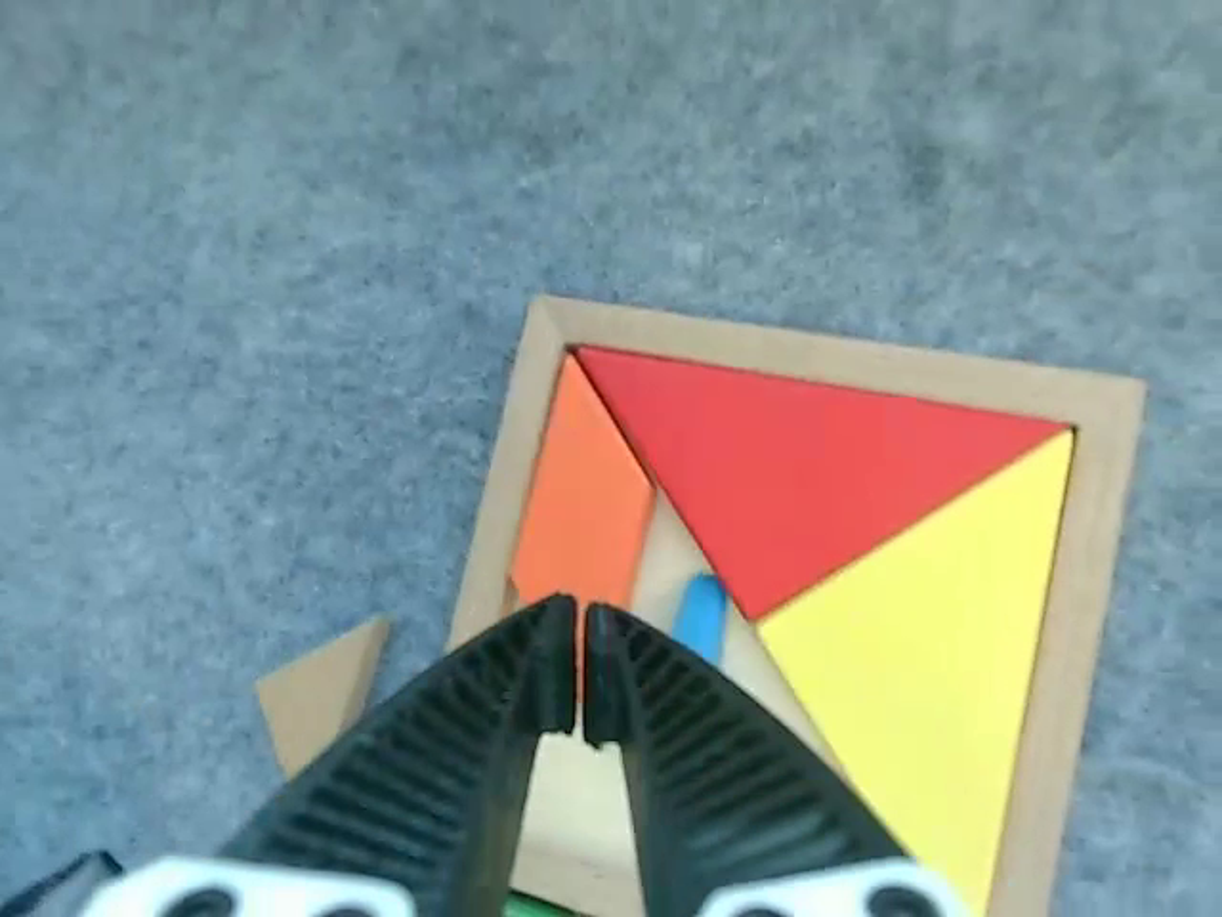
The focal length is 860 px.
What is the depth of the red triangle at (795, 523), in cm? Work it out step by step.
Real size ≈ 4.3 cm
Edges: (782, 603), (819, 385)
Size in pixels = √((819 − 782)² + (603 − 385)²) = 221 px
Distance = focal length × real size ÷ size in pixels = 860 × 4.3 ÷ 221 = 16.7 cm
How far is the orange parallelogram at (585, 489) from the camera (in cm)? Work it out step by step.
Real size ≈ 2.7 cm
Edges: (531, 476), (652, 505)
Size in pixels = √((652 − 531)² + (505 − 476)²) = 124 px
Distance = focal length × real size ÷ size in pixels = 860 × 2.7 ÷ 124 = 18.7 cm
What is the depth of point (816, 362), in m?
0.168
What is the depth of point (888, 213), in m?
0.178
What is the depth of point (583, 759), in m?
0.176
